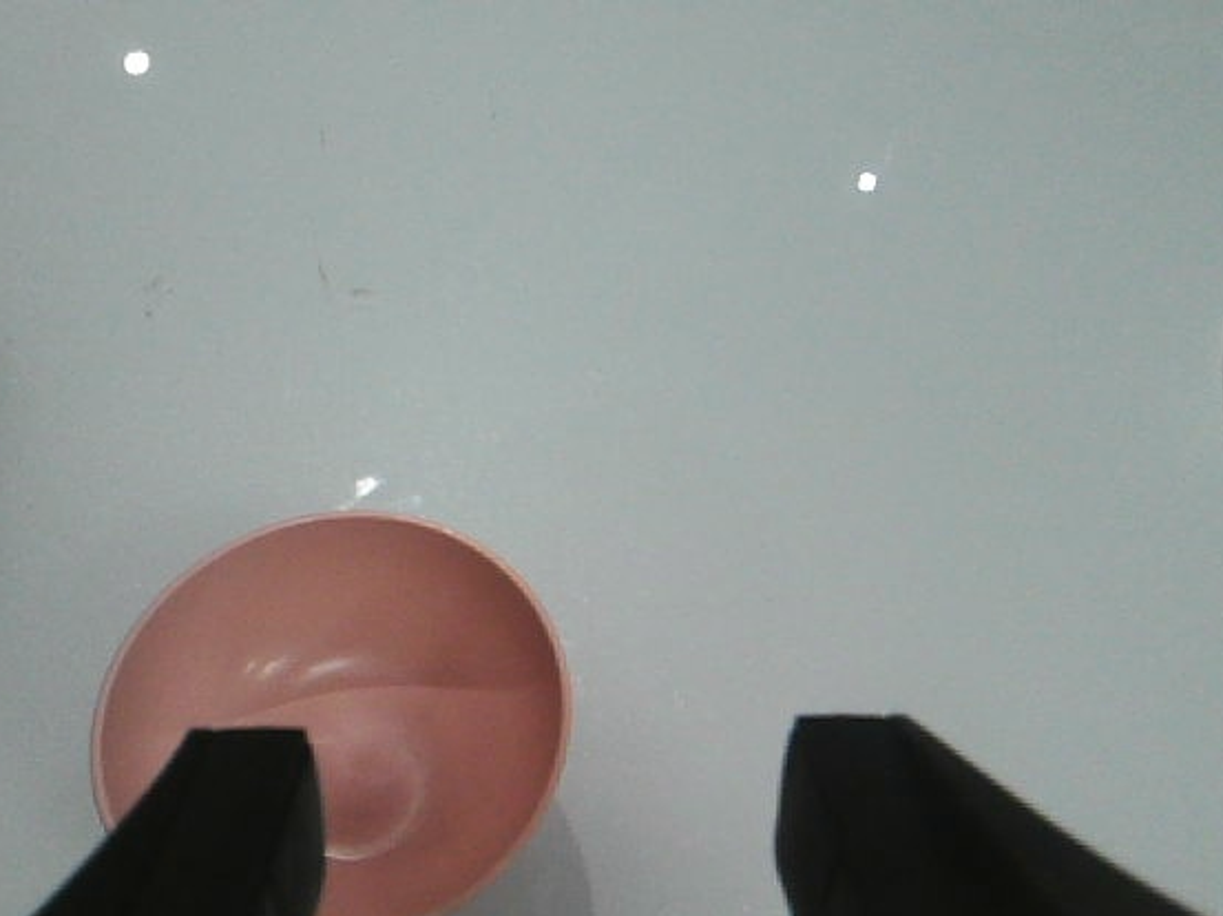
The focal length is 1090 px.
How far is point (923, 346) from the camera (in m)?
0.482
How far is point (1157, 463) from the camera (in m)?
0.445
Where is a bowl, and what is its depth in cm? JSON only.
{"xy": [377, 631], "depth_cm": 36.8}
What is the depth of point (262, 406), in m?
0.459
